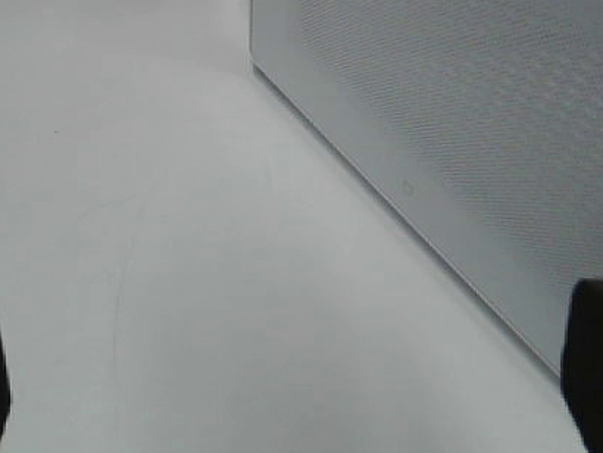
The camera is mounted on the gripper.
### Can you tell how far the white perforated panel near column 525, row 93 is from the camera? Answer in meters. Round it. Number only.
0.32

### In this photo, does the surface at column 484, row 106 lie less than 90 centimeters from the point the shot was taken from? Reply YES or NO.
YES

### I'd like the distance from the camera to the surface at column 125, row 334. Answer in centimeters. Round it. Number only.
40

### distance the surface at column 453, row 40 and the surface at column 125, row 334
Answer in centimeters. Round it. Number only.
23

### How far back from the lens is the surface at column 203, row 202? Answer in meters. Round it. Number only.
0.46

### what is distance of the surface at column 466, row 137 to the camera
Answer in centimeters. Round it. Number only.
37

